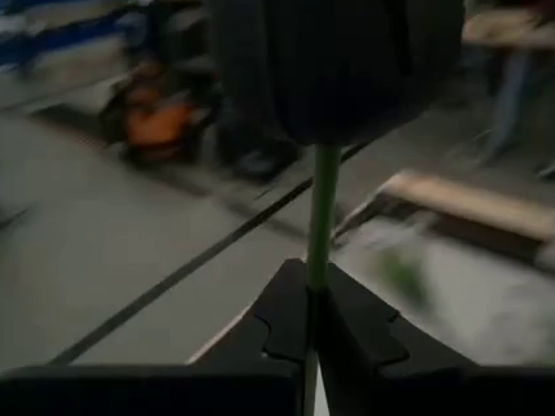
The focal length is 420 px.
The distance from the camera to the surface at (x=13, y=336) is 1.76 meters.
Of the surface at (x=304, y=272) and the surface at (x=547, y=200), the camera is closer to the surface at (x=304, y=272).
The surface at (x=436, y=36) has a depth from the camera of 0.06 meters.
The image puts the surface at (x=119, y=103) at a depth of 2.99 meters.
The distance from the camera to the surface at (x=392, y=253) is 0.67 meters.
The depth of the surface at (x=1, y=153) is 3.37 meters.
The surface at (x=392, y=253) lies at a distance from the surface at (x=304, y=272) of about 0.60 meters.
